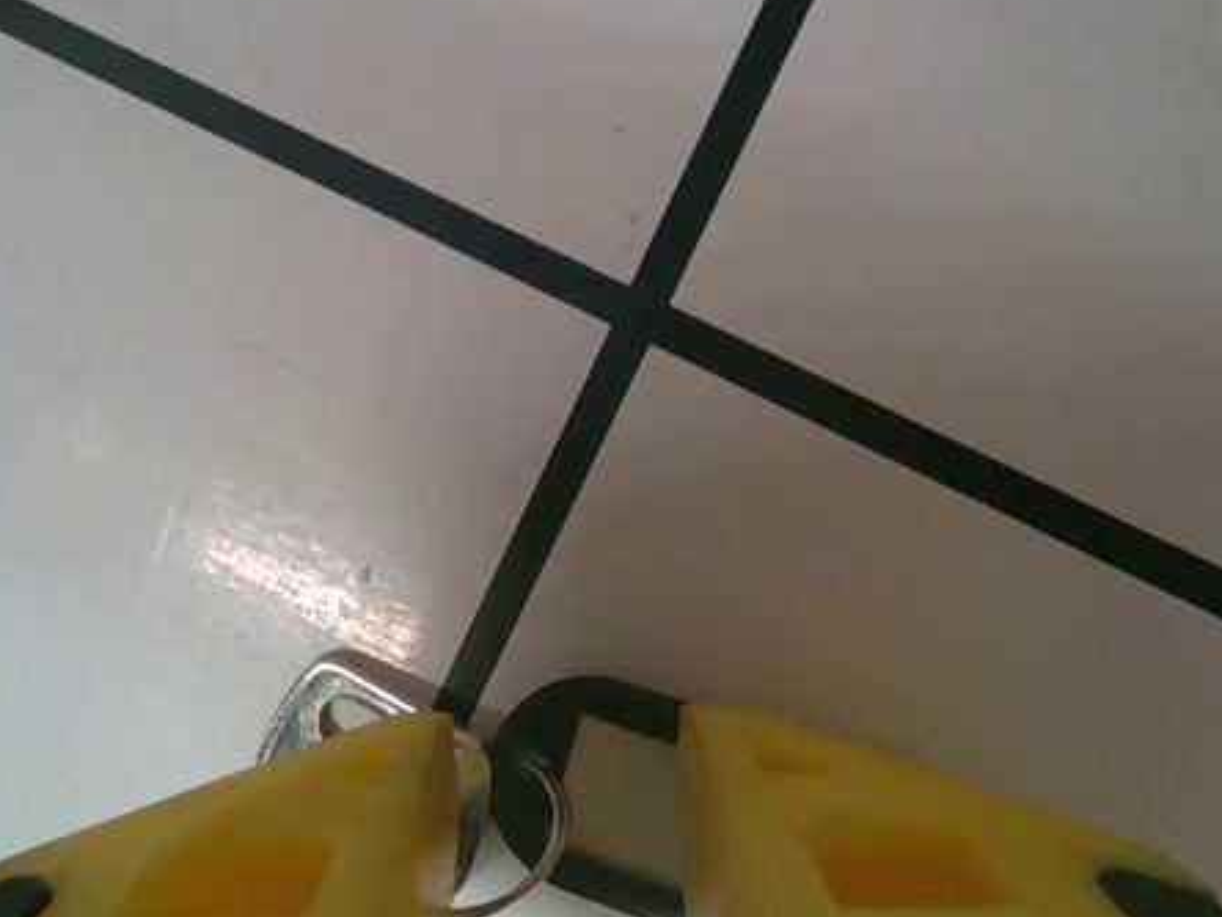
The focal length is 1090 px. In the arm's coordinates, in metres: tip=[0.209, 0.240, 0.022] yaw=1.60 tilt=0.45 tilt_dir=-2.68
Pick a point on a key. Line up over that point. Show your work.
Key: pixel (584, 695)
Where the gripper would land: (588, 715)
Gap right in the image ≈ -0.001 m
Gap up in the image ≈ 0.002 m
Image right, in the arm's axes = (cos(yaw), sin(yaw)) = (cos(1.60), sin(1.60)) = (-0.029, 1.000)
Image up, in the arm's axes = (-sin(yaw), cos(yaw)) = (-1.000, -0.029)
Move = gap right × image right + gap up × image up = -0.001 × (-0.029, 1.000) + 0.002 × (-1.000, -0.029) = (-0.002, -0.001) m
Goal = tip + move = (0.209, 0.240) + (-0.002, -0.001) = (0.207, 0.239) m
Distance to move = √((-0.002)² + (-0.001)²) = 0.002 m
Lined up already (within 0.02 m)? 0.002 < 0.02, so yes
